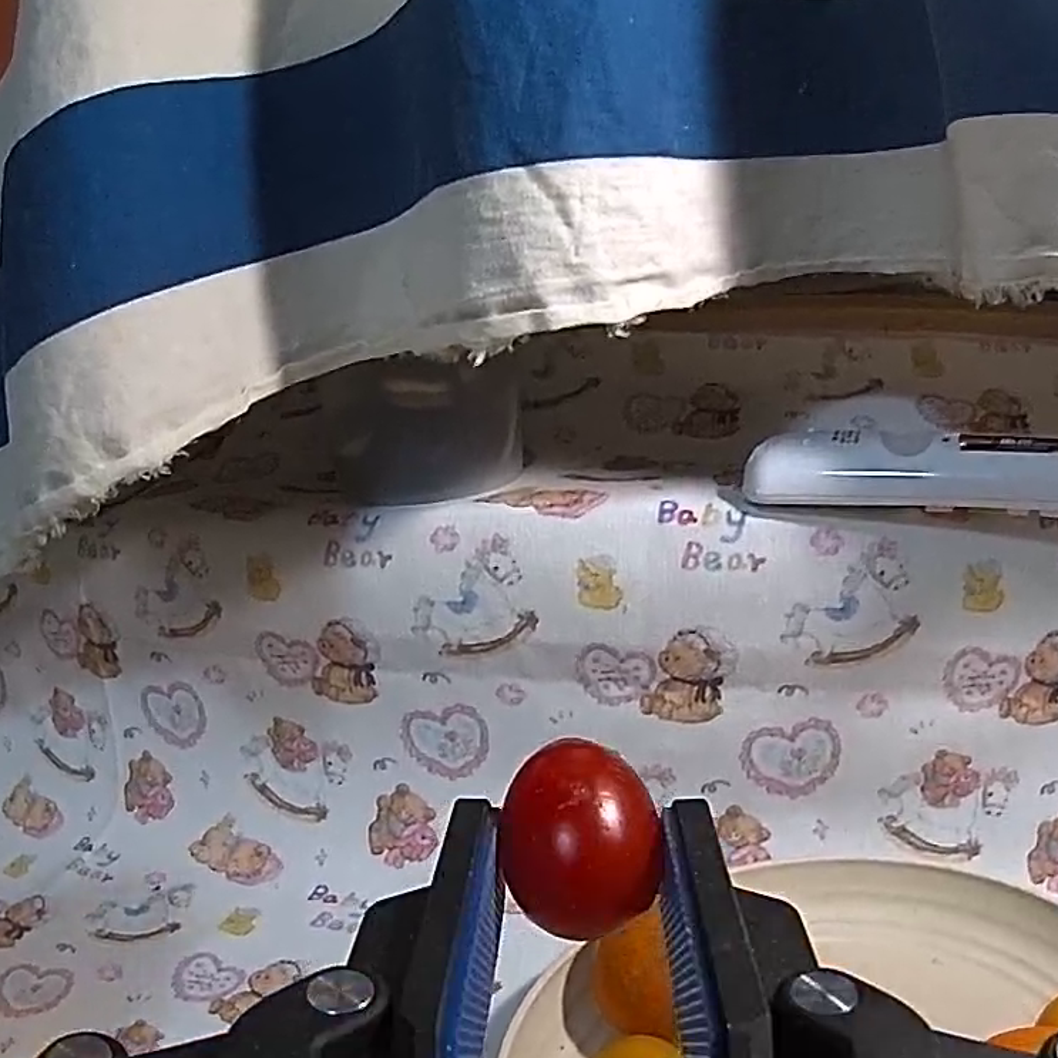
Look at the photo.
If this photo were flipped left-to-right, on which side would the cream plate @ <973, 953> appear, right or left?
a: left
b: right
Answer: a: left
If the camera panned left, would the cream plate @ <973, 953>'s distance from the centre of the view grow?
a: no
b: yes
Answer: b: yes
